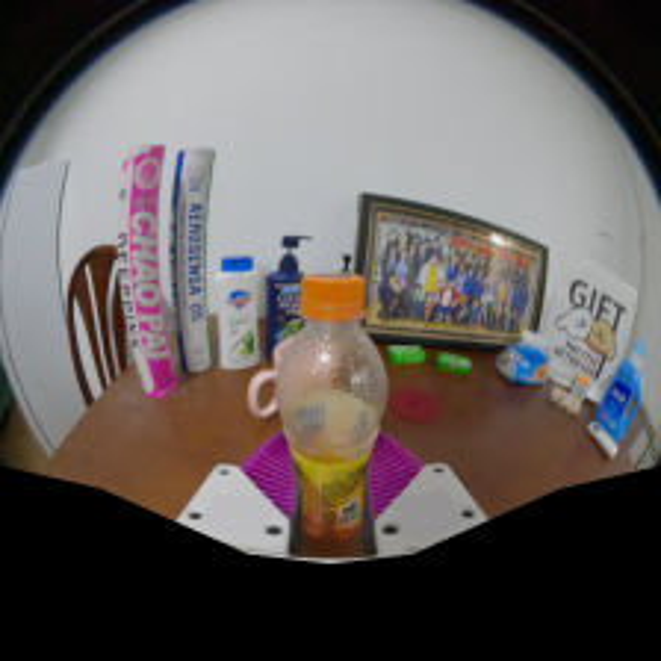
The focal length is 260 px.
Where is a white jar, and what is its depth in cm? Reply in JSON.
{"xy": [237, 311], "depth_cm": 41.9}
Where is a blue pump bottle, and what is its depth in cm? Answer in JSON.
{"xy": [290, 281], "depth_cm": 44.1}
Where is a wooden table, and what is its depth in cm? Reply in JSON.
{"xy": [178, 429], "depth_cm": 30.3}
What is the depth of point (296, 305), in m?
0.46
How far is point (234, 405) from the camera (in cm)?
37.3
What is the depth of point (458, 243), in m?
0.58
